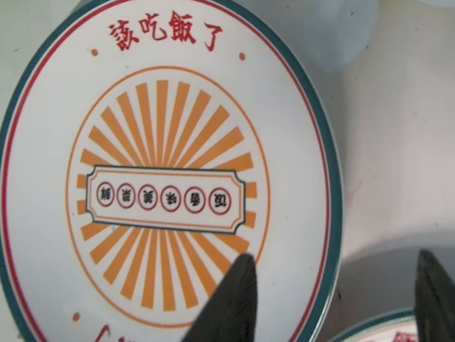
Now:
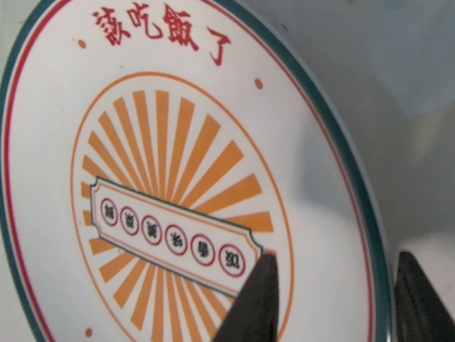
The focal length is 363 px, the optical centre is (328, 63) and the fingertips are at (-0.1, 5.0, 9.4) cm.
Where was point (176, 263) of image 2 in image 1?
[169, 220]
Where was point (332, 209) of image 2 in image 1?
[298, 138]
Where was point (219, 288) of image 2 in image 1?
[208, 228]
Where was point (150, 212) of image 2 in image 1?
[147, 182]
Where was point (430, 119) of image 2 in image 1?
[340, 73]
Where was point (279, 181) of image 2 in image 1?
[258, 127]
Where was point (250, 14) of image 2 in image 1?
[240, 7]
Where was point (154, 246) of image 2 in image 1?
[149, 211]
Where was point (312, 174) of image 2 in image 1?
[283, 115]
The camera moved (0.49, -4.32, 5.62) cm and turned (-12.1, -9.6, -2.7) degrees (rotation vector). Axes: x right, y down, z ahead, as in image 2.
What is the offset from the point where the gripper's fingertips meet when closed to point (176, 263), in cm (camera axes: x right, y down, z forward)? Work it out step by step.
Match in image 1: (169, 220)
Lens distortion: small
Without the rotation = (169, 220) rotated by (12.1, 9.6, 2.7) degrees = (240, 124)
Disparity in y = 124 - 263 = -139 px
Pixels from centre = 124 - 63 = 61 px
Depth = (focal length × move down - pixels from centre × move ahead) / disparity = (363 × (-4.32) - 61 × 5.62) / (-139) = (-1568.16 - 342.82) / (-139) = -1910.98 / (-139) = 13.7 cm
Right of the camera ≈ -5.8 cm
Down from the camera ≈ 7.1 cm
From the fingertips = (right, down, depth) - fingertips = (-5.8, 7.1, 13.7) - (-0.1, 5.0, 9.4) = (-5.7, 2.1, 4.3) cm
Between the fingers? no
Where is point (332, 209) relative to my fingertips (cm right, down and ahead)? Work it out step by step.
Match in image 1: (298, 138)
Lens distortion: small
Without the rotation = (298, 138) rotated by (12.1, 9.6, 2.7) degrees = (358, 60)
Disparity in y = 60 - 209 = -149 px
Pixels from centre = 60 - 63 = -3 px
Depth = (focal length × move down - pixels from centre × move ahead) / disparity = (363 × (-4.32) - (-3) × 5.62) / (-149) = (-1568.16 - (-16.86)) / (-149) = -1551.3 / (-149) = 10.4 cm
Right of the camera ≈ 0.1 cm
Down from the camera ≈ 3.9 cm
From the fingertips = (right, down, depth) - fingertips = (0.1, 3.9, 10.4) - (-0.1, 5.0, 9.4) = (0.2, -1.1, 1.0) cm
Between the fingers? maybe
